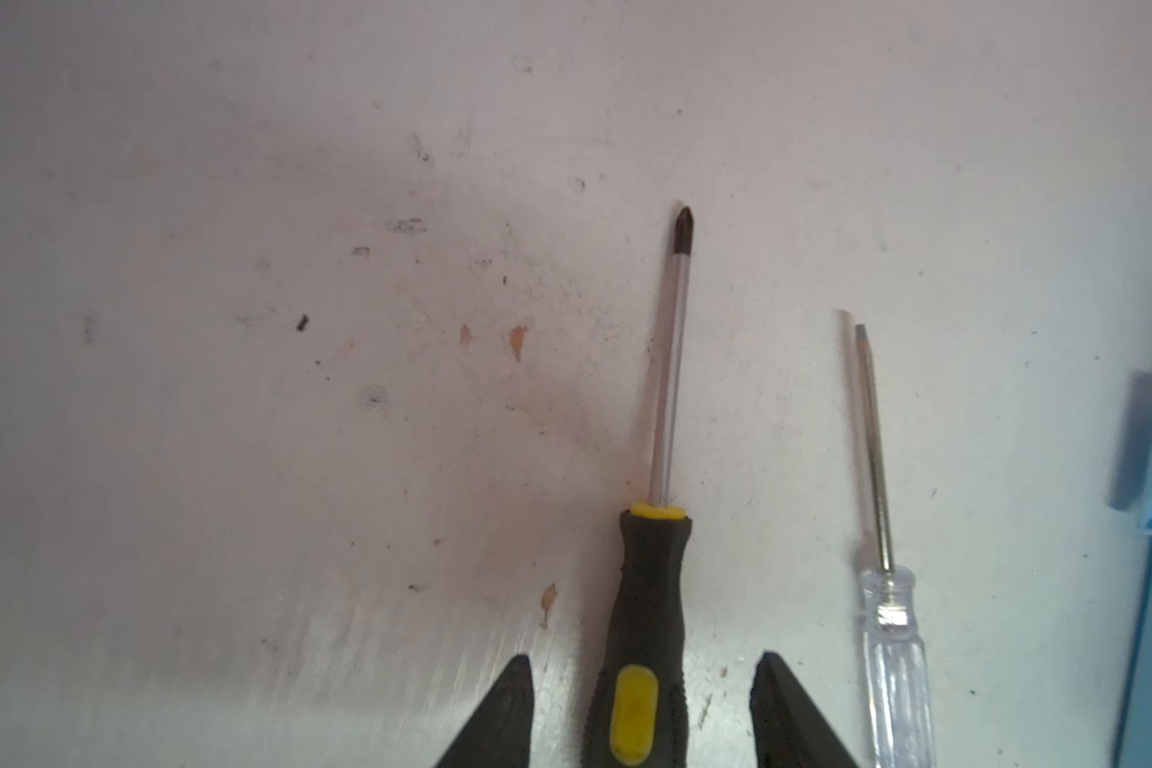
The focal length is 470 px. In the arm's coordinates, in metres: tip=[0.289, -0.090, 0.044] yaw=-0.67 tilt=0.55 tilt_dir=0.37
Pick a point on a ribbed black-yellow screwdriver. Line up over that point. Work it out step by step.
Ribbed black-yellow screwdriver: at (650, 573)
Going straight down, the gripper lands at: (608, 641)
Gap right in the image ≈ 0.010 m
Gap up in the image ≈ 0.014 m
Image right, in the arm's axes = (cos(yaw), sin(yaw)) = (cos(-0.67), sin(-0.67)) = (0.784, -0.621)
Image up, in the arm's axes = (-sin(yaw), cos(yaw)) = (0.621, 0.784)
Move = gap right · image right + gap up · image up = 0.010 · (0.784, -0.621) + 0.014 · (0.621, 0.784) = (0.017, 0.005) m
Goal = tip + move = (0.289, -0.090) + (0.017, 0.005) = (0.306, -0.085) m
Length of the move = √(0.017² + 0.005²) = 0.018 m
Lined up before the move (within 0.02 m)? 0.018 < 0.02, so yes
